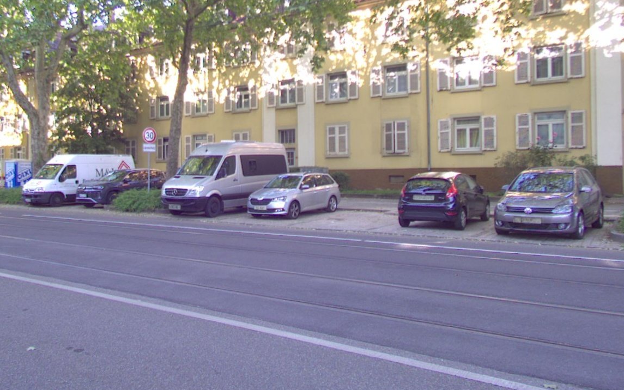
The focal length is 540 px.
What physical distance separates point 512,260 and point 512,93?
62.0ft

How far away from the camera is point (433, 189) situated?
14.7 m

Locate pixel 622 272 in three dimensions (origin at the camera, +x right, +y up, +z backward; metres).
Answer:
(4.14, -0.99, -8.21)

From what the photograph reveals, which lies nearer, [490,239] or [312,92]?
[490,239]

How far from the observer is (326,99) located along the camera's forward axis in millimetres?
30892

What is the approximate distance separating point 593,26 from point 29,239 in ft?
77.6

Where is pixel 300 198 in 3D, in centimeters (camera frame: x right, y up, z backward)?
(-42, -11, -1816)

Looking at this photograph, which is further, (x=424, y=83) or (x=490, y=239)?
(x=424, y=83)

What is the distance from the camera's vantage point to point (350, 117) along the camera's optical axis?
30246 mm

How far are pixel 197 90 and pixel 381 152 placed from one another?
13729mm

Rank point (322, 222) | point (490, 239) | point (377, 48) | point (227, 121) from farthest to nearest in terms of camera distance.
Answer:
point (227, 121) > point (377, 48) > point (322, 222) > point (490, 239)

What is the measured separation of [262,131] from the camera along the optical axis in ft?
108

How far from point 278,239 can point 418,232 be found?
461 centimetres

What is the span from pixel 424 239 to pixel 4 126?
4692 centimetres

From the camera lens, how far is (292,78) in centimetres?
3181

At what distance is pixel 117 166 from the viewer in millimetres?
25773

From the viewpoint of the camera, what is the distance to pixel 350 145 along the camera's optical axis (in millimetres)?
30248

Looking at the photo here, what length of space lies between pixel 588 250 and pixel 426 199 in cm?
438

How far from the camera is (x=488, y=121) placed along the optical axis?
2678 cm

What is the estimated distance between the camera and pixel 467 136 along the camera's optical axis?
90.1ft

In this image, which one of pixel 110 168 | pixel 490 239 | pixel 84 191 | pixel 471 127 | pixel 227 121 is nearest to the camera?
pixel 490 239

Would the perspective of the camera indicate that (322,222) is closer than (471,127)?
Yes

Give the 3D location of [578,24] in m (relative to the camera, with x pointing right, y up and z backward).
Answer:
(11.20, 7.13, -24.83)
